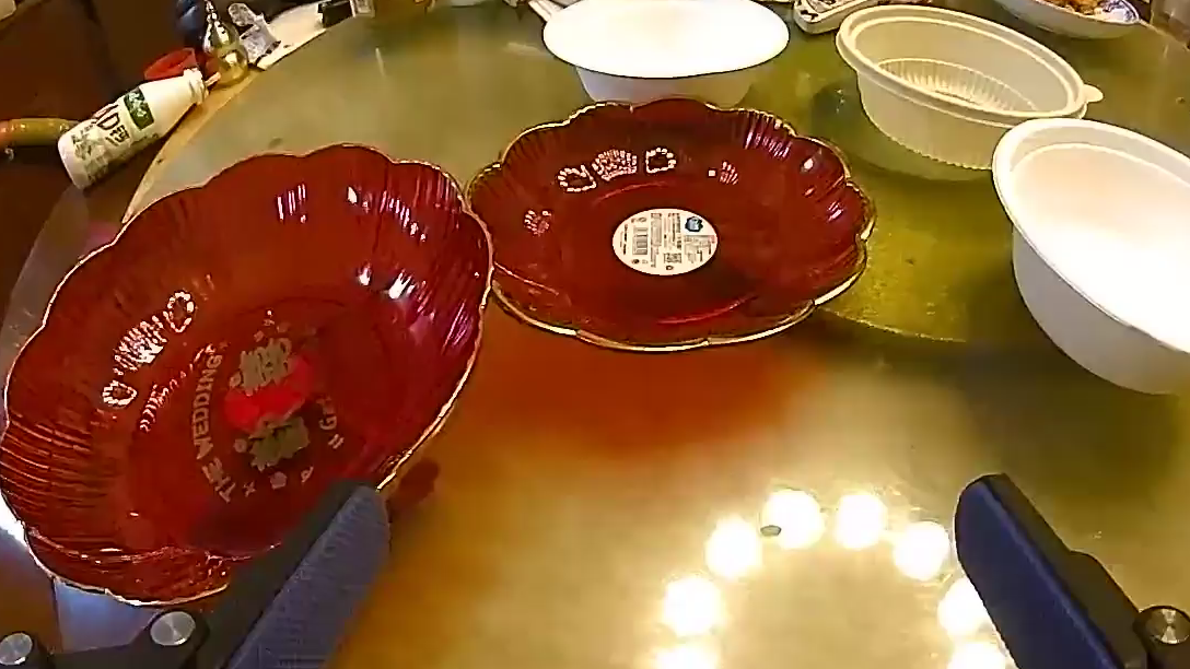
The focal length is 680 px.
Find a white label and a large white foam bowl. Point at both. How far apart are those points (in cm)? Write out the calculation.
White label: at (657, 242), depth ≈ 28.4 cm
Large white foam bowl: at (1150, 271), depth ≈ 26.5 cm
Offset across the image ≈ 23.5 cm
Depth offset = 28.4 − 26.5 = 1.9 cm
Straight-line distance = √(offset across the image² + depth offset²) = √(23.5² + 1.9²) = 23.6 cm
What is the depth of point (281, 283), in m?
0.251
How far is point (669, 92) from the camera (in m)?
0.319
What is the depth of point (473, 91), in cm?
44.1
